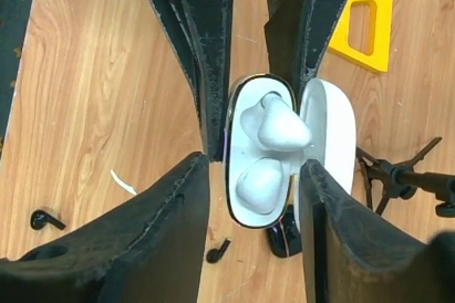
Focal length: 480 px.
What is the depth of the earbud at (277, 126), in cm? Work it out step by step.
Actual size ≈ 1.4 cm
Opposite edges: (259, 143), (294, 112)
Apparent size = sqrt((294 - 259)^2 + (143 - 112)^2) = 47 px
Depth = focal length * actual size / apparent size = 480 * 1.4 / 47 = 14.3 cm
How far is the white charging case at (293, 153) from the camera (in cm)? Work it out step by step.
Actual size ≈ 4.2 cm
Opposite edges: (225, 149), (354, 157)
Apparent size = sqrt((354 - 225)^2 + (157 - 149)^2) = 129 px
Depth = focal length * actual size / apparent size = 480 * 4.2 / 129 = 15.6 cm
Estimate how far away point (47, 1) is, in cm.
45.1
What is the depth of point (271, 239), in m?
0.501
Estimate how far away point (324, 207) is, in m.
0.099
